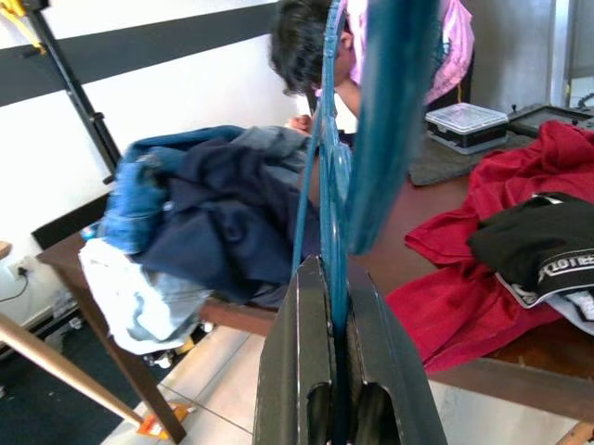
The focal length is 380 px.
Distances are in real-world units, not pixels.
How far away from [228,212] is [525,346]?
0.268 metres

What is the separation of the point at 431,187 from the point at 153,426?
43.22 inches

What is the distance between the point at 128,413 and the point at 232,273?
1.033 metres

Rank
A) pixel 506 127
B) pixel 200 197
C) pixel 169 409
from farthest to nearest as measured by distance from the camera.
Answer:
pixel 169 409 > pixel 506 127 > pixel 200 197

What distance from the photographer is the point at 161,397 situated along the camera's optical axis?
101.7 centimetres

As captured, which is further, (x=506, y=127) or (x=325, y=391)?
(x=506, y=127)

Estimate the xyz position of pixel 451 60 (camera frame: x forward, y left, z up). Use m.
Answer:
(1.086, -0.448, 0.452)

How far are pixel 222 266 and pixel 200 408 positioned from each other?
3.603 ft

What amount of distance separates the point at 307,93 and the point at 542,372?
2.543 feet

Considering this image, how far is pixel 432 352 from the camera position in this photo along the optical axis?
292mm

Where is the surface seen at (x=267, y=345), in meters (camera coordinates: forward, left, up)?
(0.075, 0.006, -0.025)

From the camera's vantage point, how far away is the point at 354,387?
0.220 feet

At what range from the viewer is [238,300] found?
37.8cm

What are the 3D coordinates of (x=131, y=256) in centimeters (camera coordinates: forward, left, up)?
(36.7, 16.0, -3.8)

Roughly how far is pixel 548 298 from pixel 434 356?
90 millimetres

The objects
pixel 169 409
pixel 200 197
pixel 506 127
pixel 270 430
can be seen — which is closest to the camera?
pixel 270 430

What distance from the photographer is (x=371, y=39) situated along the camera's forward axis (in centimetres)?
6.1

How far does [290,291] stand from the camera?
0.085 metres

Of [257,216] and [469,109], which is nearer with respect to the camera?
[257,216]

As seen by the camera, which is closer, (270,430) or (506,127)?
(270,430)

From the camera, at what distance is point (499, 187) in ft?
1.491

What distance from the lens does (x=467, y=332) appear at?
304 mm

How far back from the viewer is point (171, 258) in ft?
1.142
